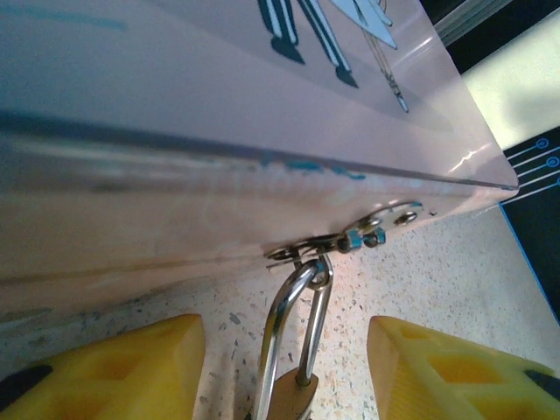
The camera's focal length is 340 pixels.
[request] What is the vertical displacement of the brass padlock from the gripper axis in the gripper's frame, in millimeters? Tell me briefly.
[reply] Go 39 mm down.
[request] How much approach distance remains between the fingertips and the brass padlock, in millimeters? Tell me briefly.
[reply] Estimated 7 mm.
